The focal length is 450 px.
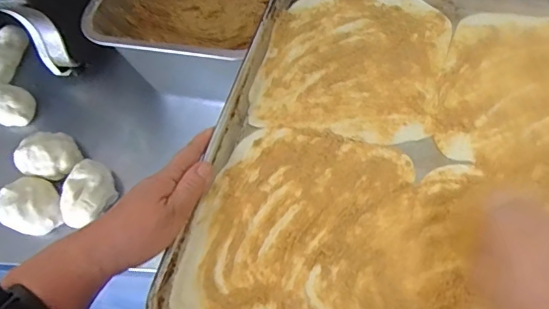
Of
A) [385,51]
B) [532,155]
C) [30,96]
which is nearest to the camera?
[532,155]

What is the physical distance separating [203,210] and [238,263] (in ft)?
0.187

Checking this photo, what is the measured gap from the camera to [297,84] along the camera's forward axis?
1.521 feet

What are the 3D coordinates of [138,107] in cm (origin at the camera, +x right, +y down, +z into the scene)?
(-20.6, -7.5, 74.0)

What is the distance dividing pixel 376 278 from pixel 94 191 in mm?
397

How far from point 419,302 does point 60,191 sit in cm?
48.1

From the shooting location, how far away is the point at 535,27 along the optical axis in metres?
0.431

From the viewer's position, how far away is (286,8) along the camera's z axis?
0.513 m

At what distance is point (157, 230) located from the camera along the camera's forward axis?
0.385 meters

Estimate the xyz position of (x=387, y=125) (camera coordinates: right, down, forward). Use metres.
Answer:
(0.111, -0.028, 0.425)

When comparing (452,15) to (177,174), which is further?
(452,15)

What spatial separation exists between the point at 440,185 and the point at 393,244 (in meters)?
0.068

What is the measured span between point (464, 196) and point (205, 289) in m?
0.235

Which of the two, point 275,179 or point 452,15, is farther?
point 452,15

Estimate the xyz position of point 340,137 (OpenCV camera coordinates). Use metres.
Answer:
(0.065, -0.017, 0.426)

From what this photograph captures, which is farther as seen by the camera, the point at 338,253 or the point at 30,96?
the point at 30,96

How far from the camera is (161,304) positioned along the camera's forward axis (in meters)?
0.391

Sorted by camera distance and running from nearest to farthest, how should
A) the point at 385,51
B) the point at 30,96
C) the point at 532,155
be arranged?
the point at 532,155
the point at 385,51
the point at 30,96

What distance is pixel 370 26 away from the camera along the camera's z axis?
0.482m

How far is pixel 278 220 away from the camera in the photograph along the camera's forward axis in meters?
0.407

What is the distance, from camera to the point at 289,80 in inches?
18.41

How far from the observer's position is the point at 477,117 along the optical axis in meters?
0.406

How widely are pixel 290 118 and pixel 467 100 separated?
0.578 ft
